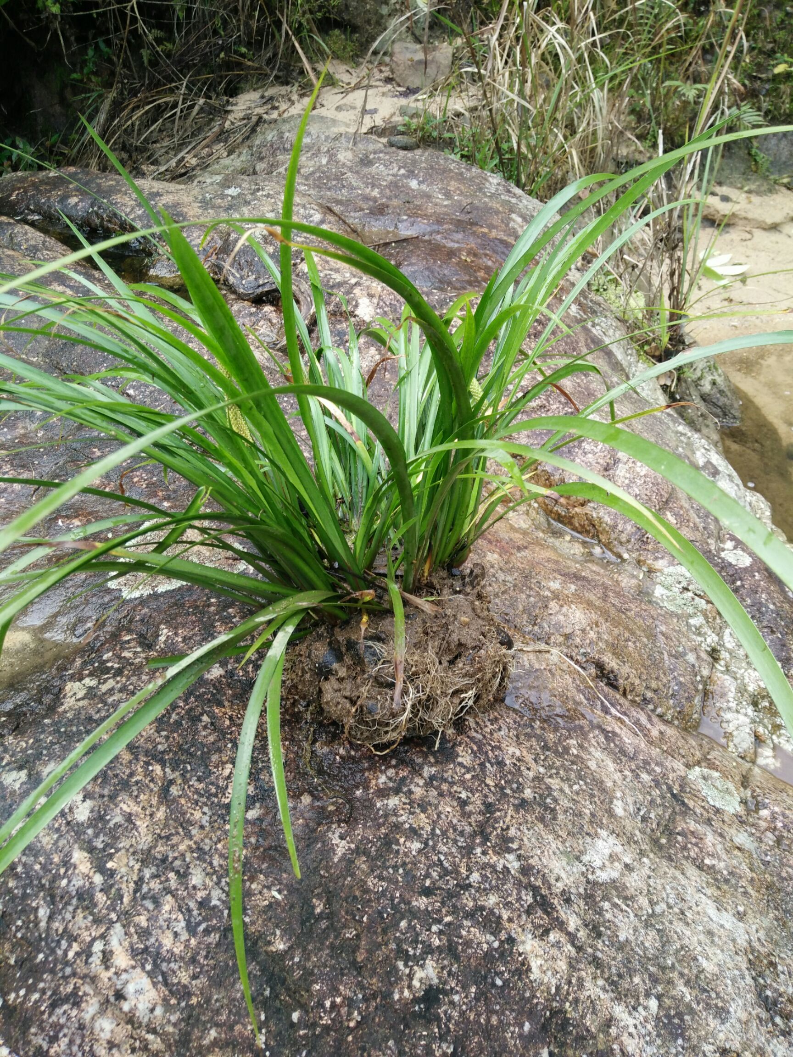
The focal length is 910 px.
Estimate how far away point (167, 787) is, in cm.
53.0
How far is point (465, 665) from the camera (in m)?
0.566
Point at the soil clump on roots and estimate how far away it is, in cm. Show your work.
Location: (432, 666)
Edge pixels: (290, 702), (508, 634)
Apparent span = √((508 − 290)² + (702 − 634)²) = 228 px
True span ≈ 14.0 cm
Depth = focal length × true span / apparent span = 910 × 14.0 / 228 = 55.9 cm
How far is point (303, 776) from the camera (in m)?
0.549
